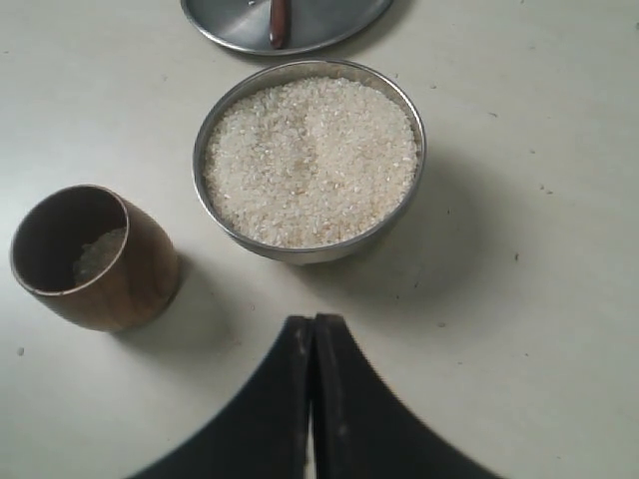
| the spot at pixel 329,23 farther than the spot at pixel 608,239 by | 106 millimeters |
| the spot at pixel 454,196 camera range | 335 millimeters |
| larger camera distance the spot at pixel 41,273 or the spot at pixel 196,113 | the spot at pixel 196,113 |
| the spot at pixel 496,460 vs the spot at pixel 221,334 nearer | the spot at pixel 496,460 |
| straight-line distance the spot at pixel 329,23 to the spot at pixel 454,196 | 188 millimeters |
